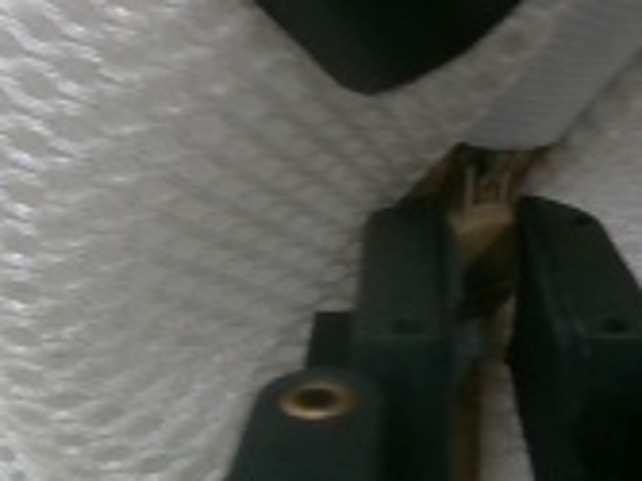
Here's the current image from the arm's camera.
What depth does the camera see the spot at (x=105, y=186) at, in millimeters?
104 mm.
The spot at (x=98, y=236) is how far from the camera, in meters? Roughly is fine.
0.10 m.
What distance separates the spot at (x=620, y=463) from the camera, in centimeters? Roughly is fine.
7 cm.
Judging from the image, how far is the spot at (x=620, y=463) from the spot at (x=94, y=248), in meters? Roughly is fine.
0.06 m.
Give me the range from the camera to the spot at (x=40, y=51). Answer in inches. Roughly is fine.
3 in.
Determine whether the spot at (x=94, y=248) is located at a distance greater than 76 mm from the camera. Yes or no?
Yes.
